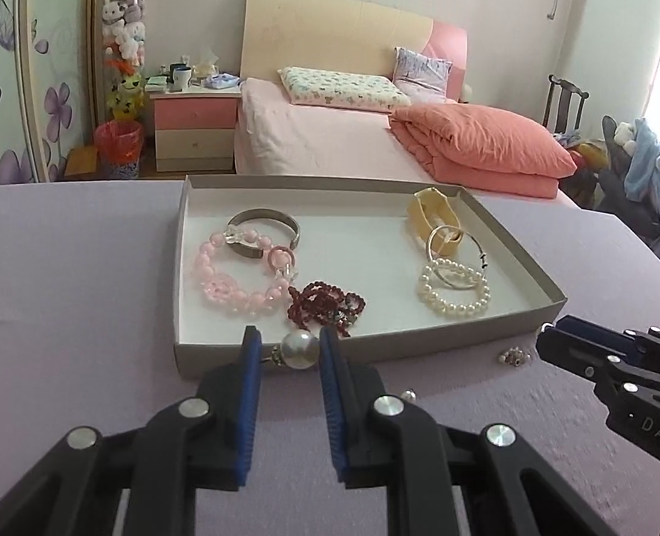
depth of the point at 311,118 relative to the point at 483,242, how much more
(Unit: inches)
45.2 in
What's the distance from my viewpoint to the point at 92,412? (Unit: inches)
6.9 in
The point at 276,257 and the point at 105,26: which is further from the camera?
the point at 105,26
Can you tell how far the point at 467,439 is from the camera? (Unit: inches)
3.0 in
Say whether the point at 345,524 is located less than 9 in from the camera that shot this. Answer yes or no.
yes
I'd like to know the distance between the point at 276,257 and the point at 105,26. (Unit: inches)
75.7 in
